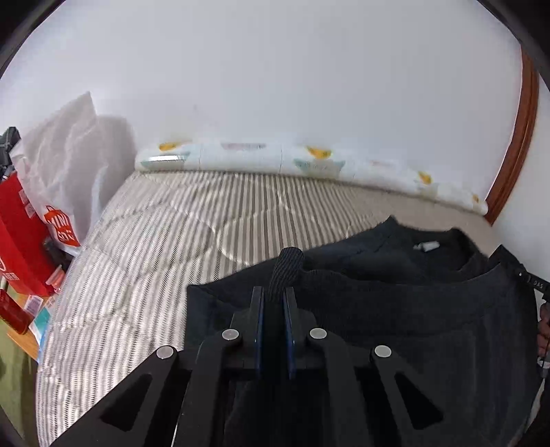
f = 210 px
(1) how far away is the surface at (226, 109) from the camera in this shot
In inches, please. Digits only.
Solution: 11.3
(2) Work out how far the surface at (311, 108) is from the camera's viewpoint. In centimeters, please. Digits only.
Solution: 29.4
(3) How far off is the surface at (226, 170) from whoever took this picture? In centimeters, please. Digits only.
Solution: 30.6
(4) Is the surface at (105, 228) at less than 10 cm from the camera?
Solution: no
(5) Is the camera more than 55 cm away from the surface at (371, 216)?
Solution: no
